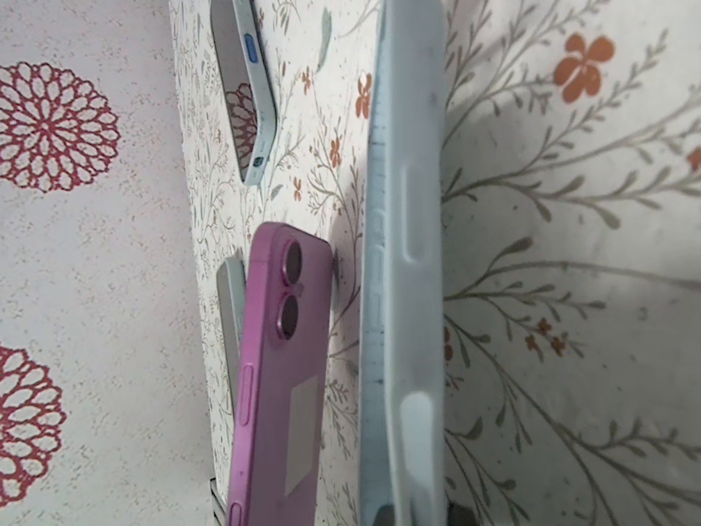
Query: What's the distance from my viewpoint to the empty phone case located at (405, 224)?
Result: 8.1 centimeters.
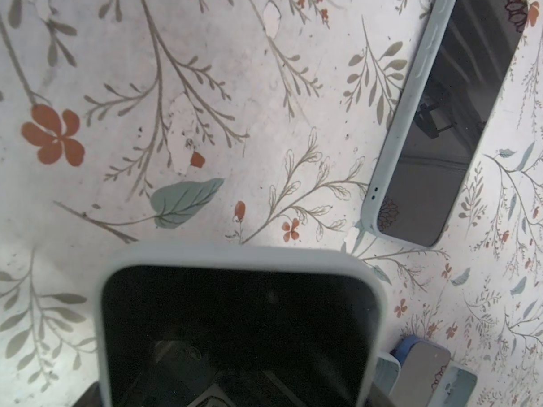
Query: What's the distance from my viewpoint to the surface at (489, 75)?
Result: 20.5 centimeters.
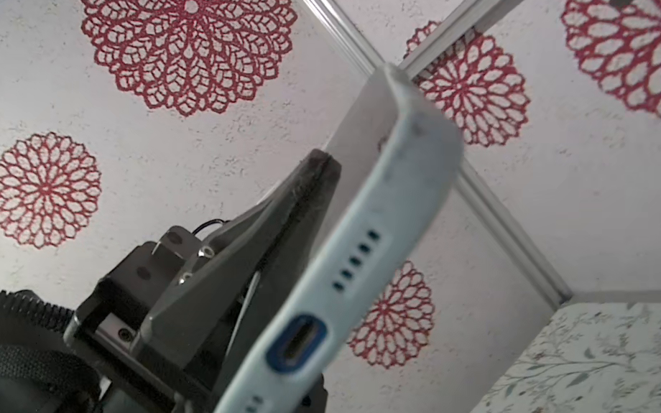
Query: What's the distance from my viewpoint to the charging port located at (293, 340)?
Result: 7.8 centimeters.
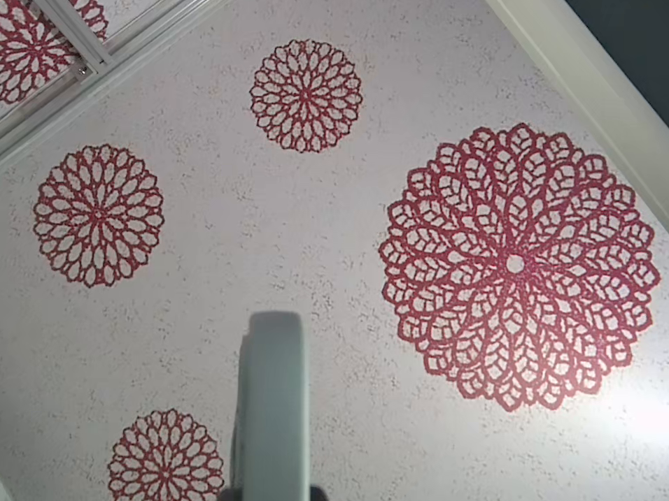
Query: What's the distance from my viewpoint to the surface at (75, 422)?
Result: 65.6 centimeters.
